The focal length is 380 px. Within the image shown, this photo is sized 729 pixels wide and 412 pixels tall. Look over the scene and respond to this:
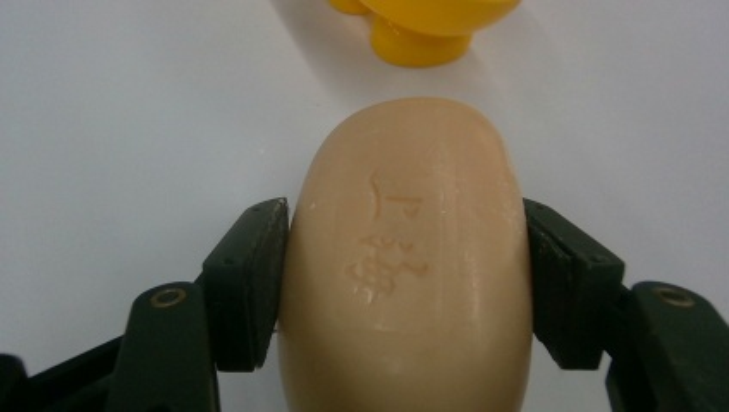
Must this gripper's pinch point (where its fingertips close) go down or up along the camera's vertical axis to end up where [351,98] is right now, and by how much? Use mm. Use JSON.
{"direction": "up", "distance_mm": 56}

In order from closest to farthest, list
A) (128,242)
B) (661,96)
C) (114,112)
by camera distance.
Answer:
(128,242), (114,112), (661,96)

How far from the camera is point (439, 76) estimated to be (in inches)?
7.12

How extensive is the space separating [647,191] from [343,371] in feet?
0.534

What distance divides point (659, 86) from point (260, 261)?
217mm

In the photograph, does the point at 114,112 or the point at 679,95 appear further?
the point at 679,95

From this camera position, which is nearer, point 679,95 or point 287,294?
point 287,294

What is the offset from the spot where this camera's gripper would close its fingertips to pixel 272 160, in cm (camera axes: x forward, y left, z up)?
(4.4, 4.7, 2.5)

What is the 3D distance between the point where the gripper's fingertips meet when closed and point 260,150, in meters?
0.075

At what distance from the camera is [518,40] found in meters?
0.195

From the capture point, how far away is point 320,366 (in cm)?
7.3

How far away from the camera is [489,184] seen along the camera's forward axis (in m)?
0.083

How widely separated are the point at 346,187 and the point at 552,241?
0.045 m

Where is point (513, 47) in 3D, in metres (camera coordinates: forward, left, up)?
(0.192, -0.077, 0.082)

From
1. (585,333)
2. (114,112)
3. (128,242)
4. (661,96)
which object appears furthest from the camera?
(661,96)

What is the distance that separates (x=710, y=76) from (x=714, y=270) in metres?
0.110

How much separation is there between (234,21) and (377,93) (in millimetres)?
82

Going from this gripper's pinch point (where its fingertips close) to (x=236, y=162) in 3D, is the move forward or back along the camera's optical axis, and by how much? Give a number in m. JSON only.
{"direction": "forward", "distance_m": 0.042}

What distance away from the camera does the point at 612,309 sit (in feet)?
0.223

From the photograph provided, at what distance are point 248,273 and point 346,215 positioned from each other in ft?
0.078

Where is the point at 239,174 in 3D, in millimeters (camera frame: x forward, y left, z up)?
(153, 51, 13)

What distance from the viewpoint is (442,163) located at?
8.3 centimetres

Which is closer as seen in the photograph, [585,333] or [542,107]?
[585,333]

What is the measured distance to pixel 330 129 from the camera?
6.46 inches

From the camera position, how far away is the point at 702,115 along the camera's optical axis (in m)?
0.182

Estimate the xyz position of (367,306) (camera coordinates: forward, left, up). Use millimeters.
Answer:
(71, -1, -19)

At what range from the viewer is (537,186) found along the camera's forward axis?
6.29 inches
